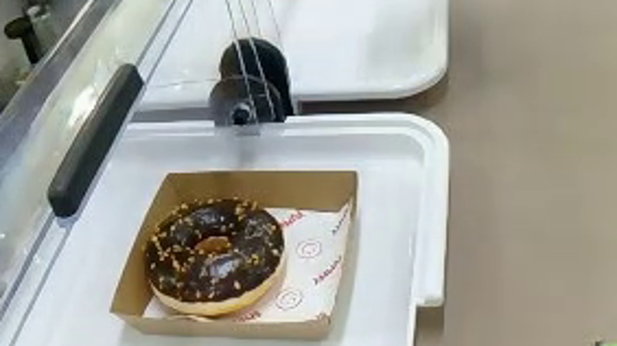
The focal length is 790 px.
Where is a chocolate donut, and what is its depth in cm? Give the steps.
Pixel: (217, 248)
Edges: (148, 268), (282, 247)
Apparent size = sqrt((282 - 148)**2 + (268 - 247)**2) = 136 px
Physical size ~ 8.8 cm
Depth = focal length * physical size / apparent size = 790 * 8.8 / 136 = 51.1 cm
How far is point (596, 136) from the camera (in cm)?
57.9
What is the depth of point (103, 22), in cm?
45.8
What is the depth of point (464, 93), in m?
0.645
